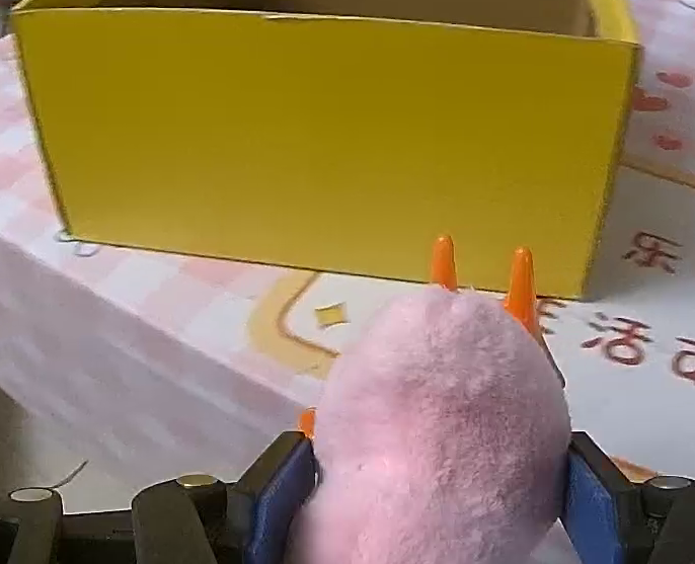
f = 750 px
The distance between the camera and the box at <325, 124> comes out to 10.9 inches.
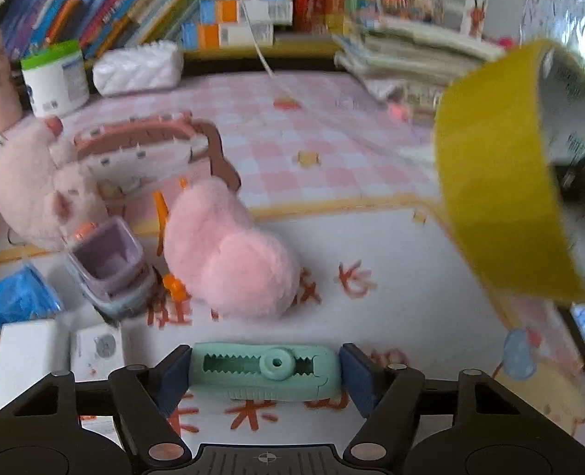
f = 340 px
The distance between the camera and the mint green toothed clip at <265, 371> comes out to 5.1 inches.
